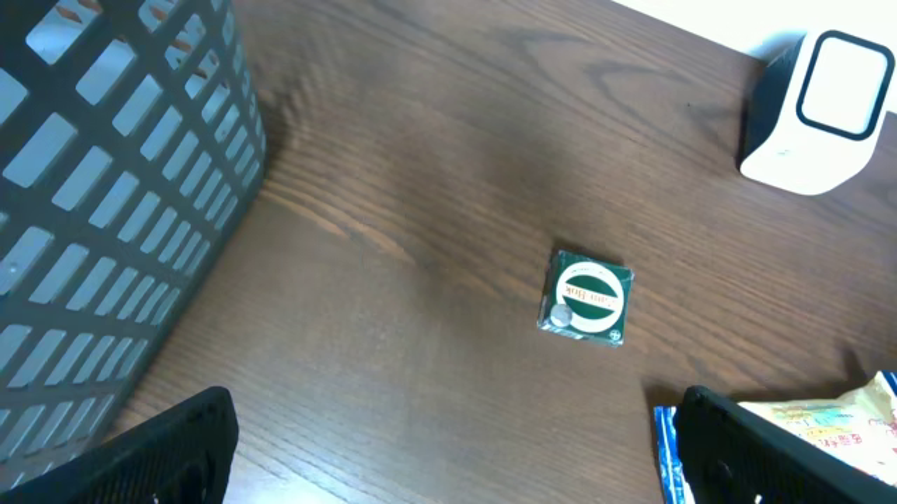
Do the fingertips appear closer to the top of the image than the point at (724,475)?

Yes.

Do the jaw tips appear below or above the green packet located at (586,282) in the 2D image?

Below.

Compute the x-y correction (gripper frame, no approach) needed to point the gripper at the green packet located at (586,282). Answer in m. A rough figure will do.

0.11 m to the right / 0.11 m down.

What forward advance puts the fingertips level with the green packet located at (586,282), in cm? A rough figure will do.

About 24 cm.

